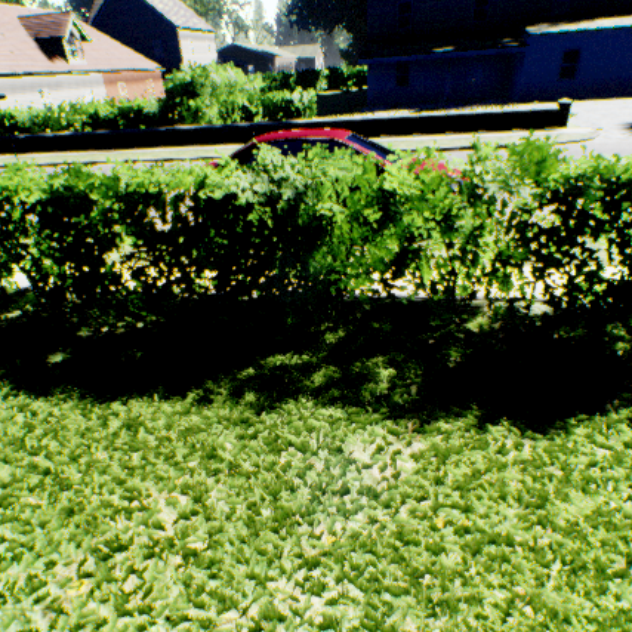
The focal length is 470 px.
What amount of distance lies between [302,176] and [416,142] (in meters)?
14.3

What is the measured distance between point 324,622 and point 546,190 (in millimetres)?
3921

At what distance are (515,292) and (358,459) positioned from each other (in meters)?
3.51

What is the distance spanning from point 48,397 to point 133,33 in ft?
195

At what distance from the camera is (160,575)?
2692mm

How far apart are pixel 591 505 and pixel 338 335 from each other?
3.00 metres

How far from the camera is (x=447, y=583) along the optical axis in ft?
8.37

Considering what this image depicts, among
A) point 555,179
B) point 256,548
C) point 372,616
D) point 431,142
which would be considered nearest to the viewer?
point 372,616

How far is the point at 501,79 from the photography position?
35.8m

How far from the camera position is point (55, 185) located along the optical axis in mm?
5353

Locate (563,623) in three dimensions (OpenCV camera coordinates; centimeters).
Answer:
(130, 162, 233)

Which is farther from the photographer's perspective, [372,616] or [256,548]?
[256,548]

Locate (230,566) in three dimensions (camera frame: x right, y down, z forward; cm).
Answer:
(-53, 155, 277)

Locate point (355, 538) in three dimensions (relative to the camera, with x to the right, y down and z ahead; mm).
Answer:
(257, 1441, 2917)

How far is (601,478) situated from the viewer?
3.23 m

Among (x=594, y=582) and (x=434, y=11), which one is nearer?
(x=594, y=582)

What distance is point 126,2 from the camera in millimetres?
52128

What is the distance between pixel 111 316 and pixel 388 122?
16.6 m

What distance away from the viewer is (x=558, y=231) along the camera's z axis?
4294 millimetres

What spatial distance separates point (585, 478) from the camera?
322 centimetres

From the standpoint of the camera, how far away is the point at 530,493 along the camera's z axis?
312 cm

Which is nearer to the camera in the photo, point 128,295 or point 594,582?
point 594,582

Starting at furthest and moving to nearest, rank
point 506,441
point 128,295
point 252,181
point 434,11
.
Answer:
point 434,11
point 128,295
point 252,181
point 506,441
